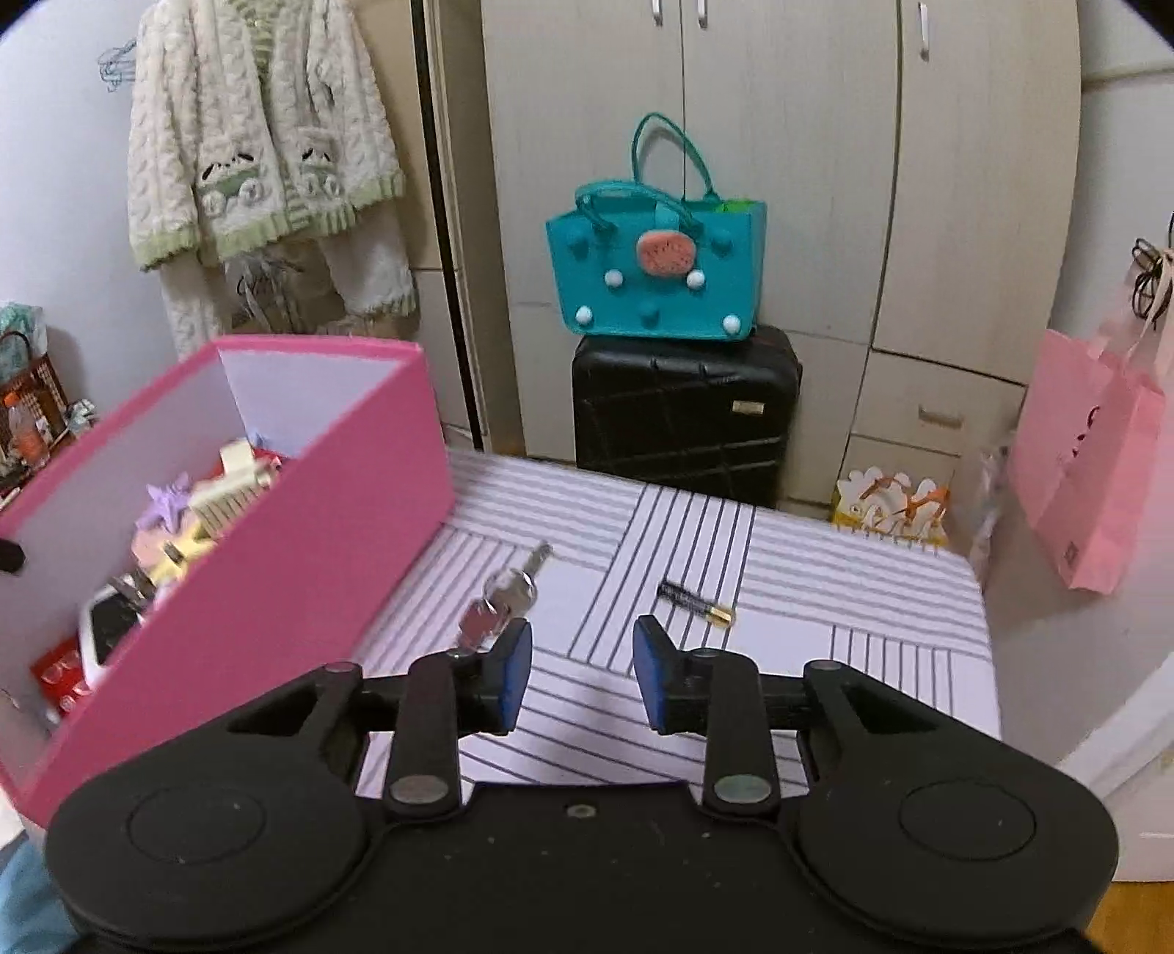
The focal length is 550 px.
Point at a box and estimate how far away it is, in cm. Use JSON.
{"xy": [294, 558], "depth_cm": 20.7}
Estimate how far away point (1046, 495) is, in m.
0.55
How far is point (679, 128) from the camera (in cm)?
71.4
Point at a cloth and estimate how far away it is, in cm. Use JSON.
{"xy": [844, 558], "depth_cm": 29.8}
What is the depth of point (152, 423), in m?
0.29
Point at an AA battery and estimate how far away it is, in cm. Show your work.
Position in the image: (695, 602)
Endpoints: (657, 587), (733, 621)
Size in pixels = sqrt((733 - 657)**2 + (621 - 587)**2) = 83 px
Real size ~ 4.3 cm
Distance = focal length * real size / size in pixels = 550 * 4.3 / 83 = 28.5 cm
